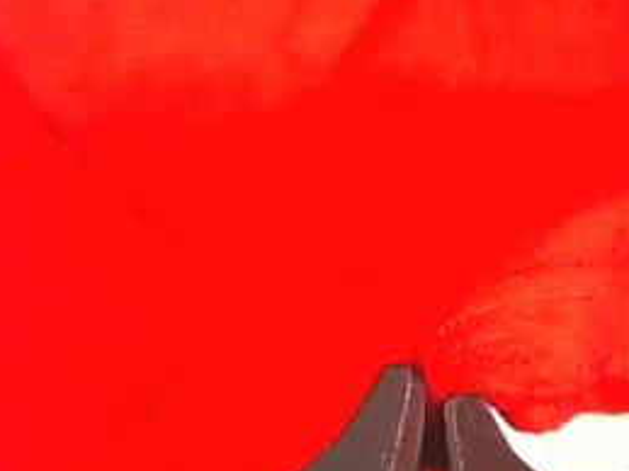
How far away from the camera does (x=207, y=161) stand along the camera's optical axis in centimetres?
28.7

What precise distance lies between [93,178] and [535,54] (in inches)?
5.65

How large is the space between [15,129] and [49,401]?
0.078m

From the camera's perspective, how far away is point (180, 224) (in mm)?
288

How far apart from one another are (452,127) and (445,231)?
0.034m

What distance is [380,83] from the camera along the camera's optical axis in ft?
0.971

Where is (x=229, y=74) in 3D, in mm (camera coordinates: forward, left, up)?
(283, 24, 46)

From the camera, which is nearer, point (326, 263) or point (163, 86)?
point (163, 86)

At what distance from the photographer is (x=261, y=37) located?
0.932 feet

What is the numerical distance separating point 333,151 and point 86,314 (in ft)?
0.286

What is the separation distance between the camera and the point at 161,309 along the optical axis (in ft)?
0.954

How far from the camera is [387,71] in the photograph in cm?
29.6

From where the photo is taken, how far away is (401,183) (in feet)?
0.993

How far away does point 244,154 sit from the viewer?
288mm

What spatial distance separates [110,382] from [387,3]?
141 mm

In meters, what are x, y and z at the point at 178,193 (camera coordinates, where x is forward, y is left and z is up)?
(0.286, 0.039, 0.012)

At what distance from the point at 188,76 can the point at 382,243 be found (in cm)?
7.8

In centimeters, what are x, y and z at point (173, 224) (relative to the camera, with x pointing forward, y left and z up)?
(28.8, 4.1, 0.3)

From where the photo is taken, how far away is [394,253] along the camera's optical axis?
1.002 feet
